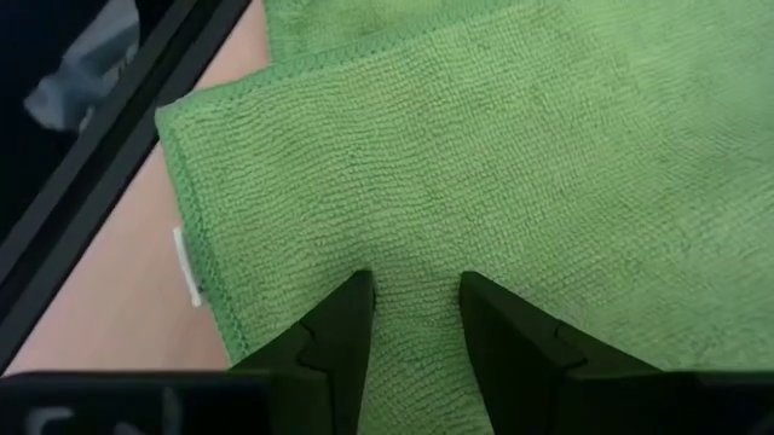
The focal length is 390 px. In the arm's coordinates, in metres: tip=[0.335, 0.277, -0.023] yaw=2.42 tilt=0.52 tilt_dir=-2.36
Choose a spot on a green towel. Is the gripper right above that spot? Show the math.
Green towel: pixel (525, 140)
Spot straight below the gripper: (421, 287)
Offset right in the picture ≈ 0.032 m
Offset up in the picture ≈ 0.044 m
Picture right, in the arm's axes = (cos(yaw), sin(yaw)) = (cos(2.42), sin(2.42)) = (-0.751, 0.661)
Picture up, in the arm's axes = (-sin(yaw), cos(yaw)) = (-0.661, -0.751)
Move = offset right × picture right + offset up × picture up = 0.032 × (-0.751, 0.661) + 0.044 × (-0.661, -0.751) = (-0.053, -0.012) m
Goal = tip + move = (0.335, 0.277) + (-0.053, -0.012) = (0.282, 0.265) m
Distance to move = √((-0.053)² + (-0.012)²) = 0.054 m
Lined up (within 0.02 m)? 0.054 ≥ 0.02, so no
